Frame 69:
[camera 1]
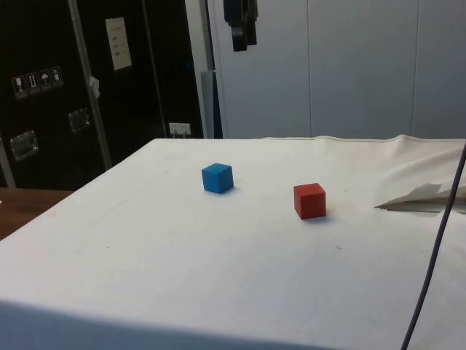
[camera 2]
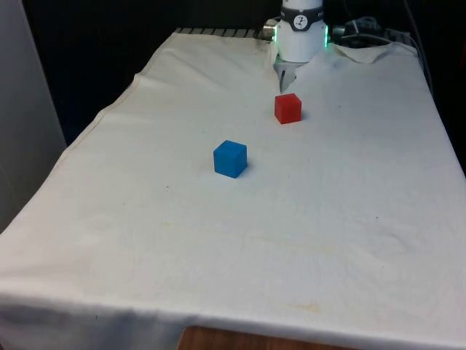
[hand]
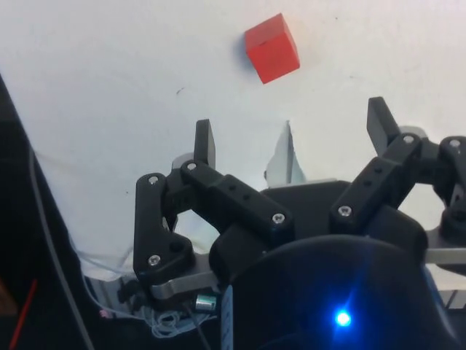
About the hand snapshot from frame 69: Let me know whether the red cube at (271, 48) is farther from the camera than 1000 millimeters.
No.
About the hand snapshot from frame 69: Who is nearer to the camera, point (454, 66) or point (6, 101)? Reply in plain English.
Point (454, 66) is nearer the lens.
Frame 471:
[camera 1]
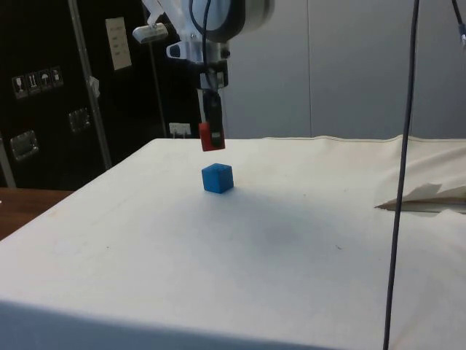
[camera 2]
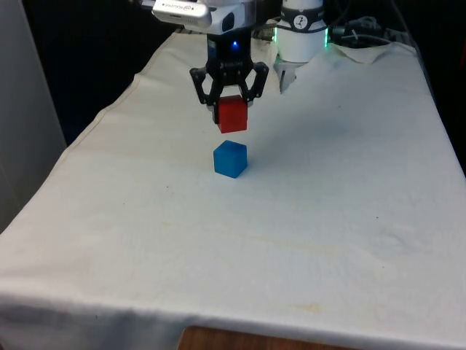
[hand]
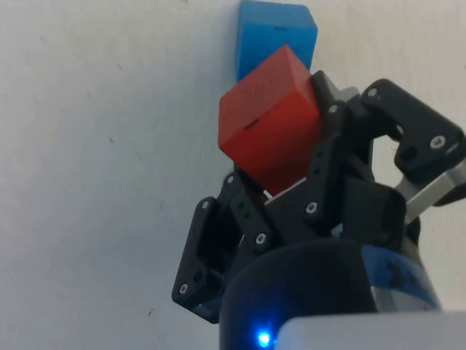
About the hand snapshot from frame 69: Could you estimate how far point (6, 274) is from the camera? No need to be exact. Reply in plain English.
1150 millimeters, roughly.
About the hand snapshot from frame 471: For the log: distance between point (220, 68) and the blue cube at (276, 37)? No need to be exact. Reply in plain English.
Around 76 millimeters, point to point.
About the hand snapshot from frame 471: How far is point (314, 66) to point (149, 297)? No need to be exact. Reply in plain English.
Approximately 332 millimeters.
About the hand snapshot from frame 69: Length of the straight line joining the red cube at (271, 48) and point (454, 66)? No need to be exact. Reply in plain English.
Close to 248 millimeters.
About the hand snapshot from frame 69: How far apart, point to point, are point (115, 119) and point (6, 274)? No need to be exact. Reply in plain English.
About 743 millimeters, straight-line.
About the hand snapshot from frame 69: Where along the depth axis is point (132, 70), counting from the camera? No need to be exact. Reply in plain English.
About 577 millimeters.
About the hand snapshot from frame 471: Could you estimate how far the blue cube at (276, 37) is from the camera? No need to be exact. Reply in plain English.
About 290 millimeters.
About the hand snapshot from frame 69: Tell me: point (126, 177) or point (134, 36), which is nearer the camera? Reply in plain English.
Point (134, 36) is in front.
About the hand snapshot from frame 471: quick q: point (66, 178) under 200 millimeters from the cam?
No.
